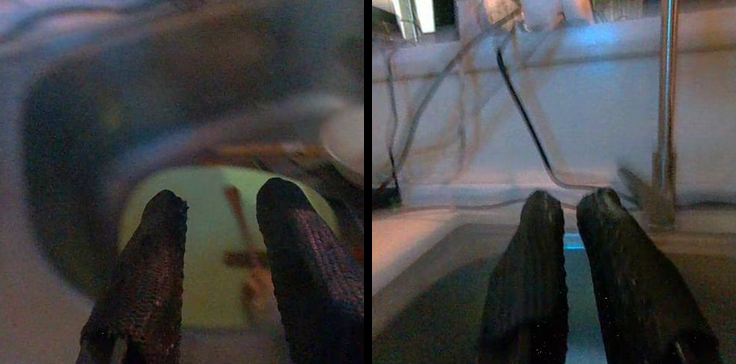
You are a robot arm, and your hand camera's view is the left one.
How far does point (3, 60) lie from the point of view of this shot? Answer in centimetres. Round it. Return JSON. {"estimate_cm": 36}
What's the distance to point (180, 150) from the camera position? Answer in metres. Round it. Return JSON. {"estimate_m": 0.44}
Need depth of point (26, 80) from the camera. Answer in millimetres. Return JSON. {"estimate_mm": 319}
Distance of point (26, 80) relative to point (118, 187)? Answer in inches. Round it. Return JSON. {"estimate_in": 6}
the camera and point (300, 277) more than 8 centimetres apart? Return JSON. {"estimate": false}
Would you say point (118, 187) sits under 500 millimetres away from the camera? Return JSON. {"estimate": true}
